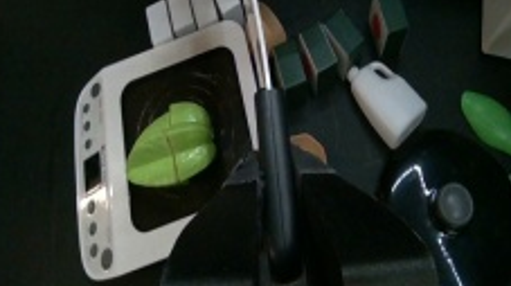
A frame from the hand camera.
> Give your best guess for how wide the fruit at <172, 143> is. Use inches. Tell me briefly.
The breadth of the fruit at <172, 143> is about 2.0 inches.
